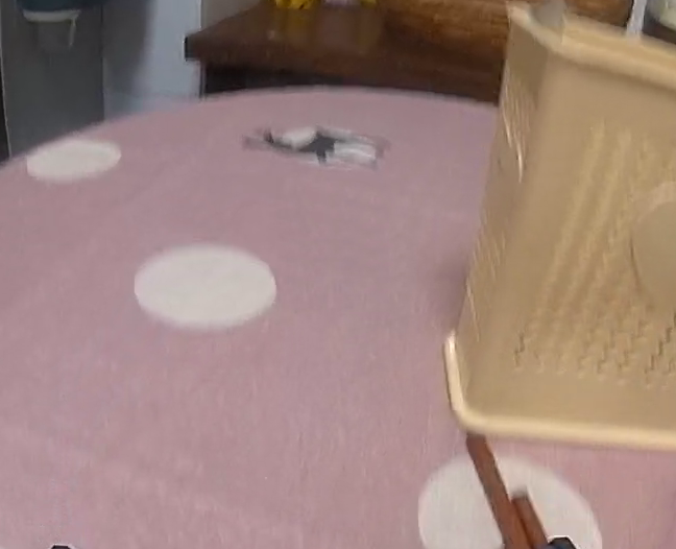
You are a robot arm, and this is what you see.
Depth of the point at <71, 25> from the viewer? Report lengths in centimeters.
69.9 cm
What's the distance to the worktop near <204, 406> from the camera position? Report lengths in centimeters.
24.6 cm
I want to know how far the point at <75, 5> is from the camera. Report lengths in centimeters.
66.5 cm
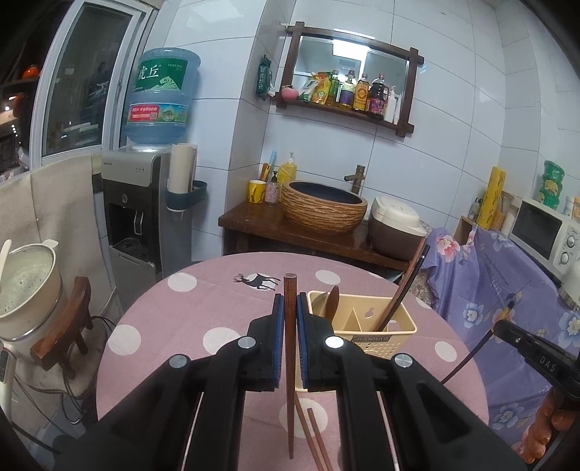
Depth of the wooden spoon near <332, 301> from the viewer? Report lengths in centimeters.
27.6 cm
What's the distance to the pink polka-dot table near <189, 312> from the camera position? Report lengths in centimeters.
39.0 cm
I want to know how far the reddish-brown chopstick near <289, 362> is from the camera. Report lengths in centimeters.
12.5 cm
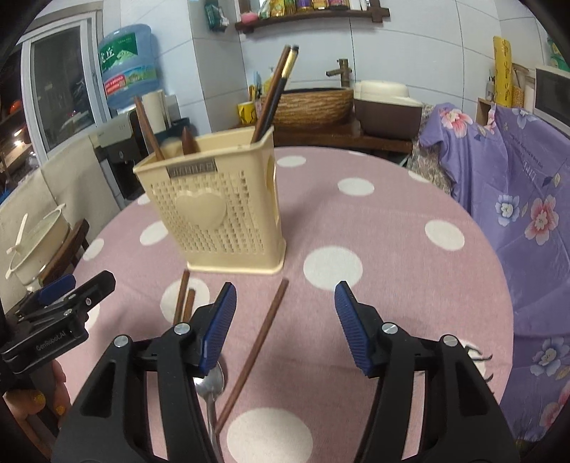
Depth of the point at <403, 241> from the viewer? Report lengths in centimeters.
27.0 cm
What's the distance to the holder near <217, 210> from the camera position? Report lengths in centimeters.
20.2 cm
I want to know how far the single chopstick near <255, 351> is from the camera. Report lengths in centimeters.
18.2 cm
